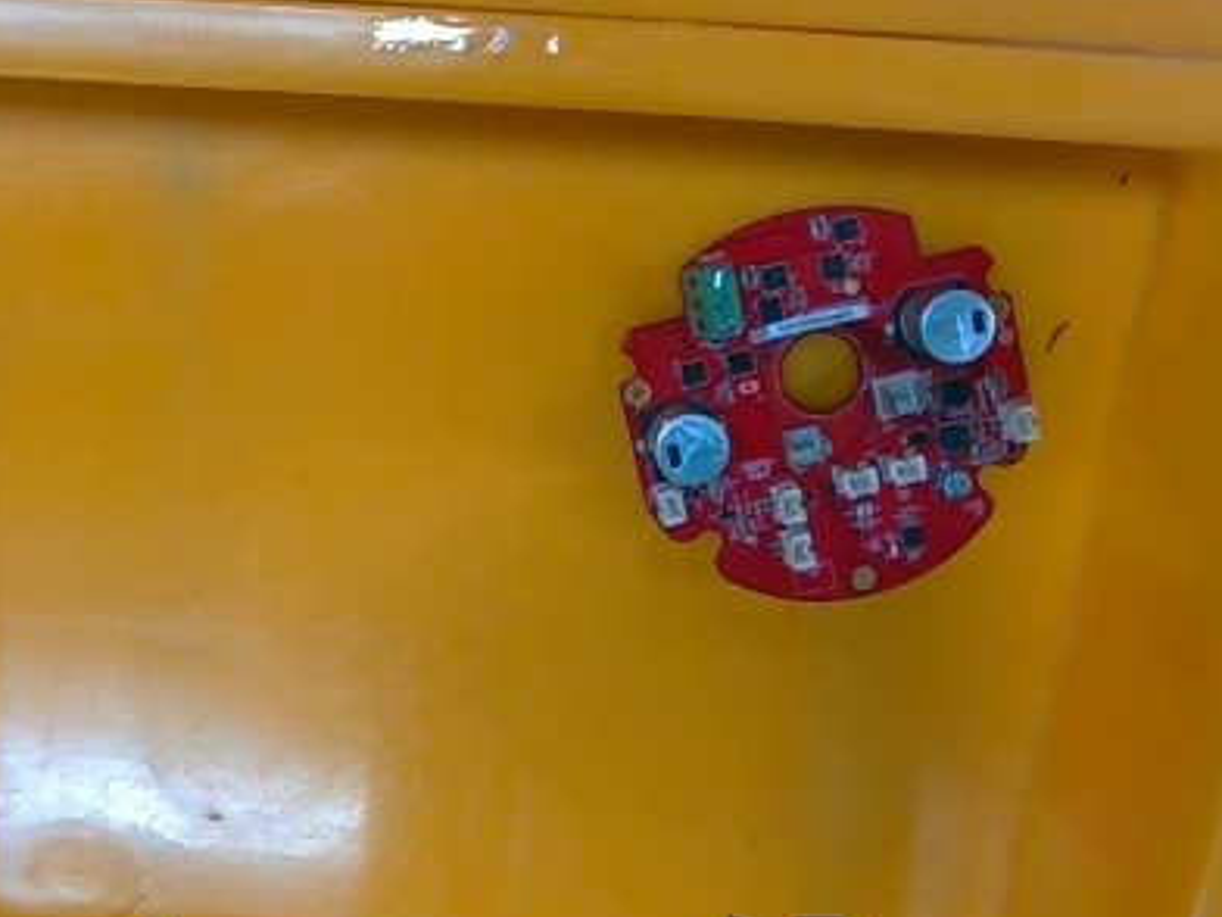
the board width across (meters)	0.091
